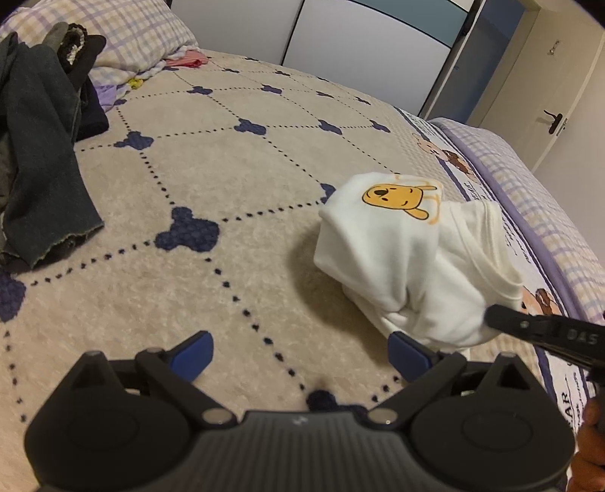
How far is the bed seen at x=235, y=212 from me, looking through this camera (mm)? Just the number. 290
How far is the point at x=371, y=329 from me, looking through this camera (mm)? Just the number. 245
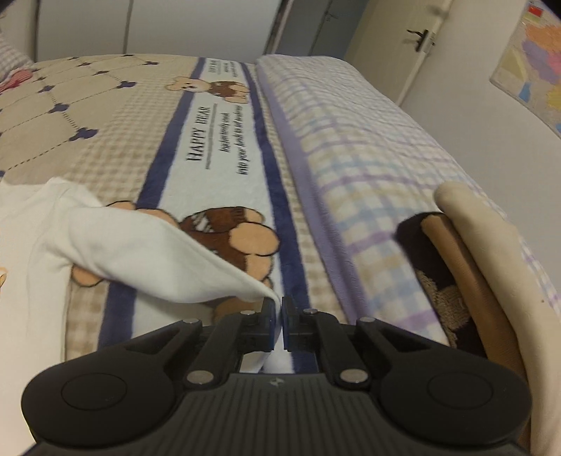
How far is the bear strip seen at x=217, y=140 from me, looking through this camera (mm)? Just the number. 452
How far is the lilac checked blanket seen at x=368, y=147 from me, looking through this camera (mm)? Just the number. 408
